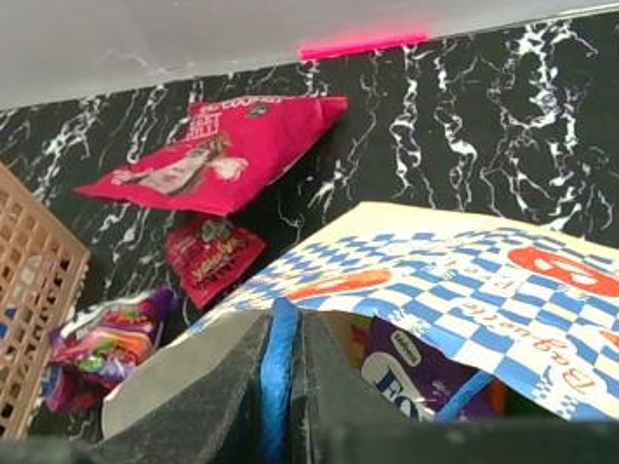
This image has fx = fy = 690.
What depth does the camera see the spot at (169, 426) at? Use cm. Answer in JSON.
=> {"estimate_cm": 8.4}
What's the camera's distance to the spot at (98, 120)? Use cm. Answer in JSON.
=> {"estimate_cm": 91.1}
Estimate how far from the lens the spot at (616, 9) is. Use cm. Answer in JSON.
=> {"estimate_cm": 71.0}
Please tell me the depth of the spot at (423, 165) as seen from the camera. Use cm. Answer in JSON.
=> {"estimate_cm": 66.8}
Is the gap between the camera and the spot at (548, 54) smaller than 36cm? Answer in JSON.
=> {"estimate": false}
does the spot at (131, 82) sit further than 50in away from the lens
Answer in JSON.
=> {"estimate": false}
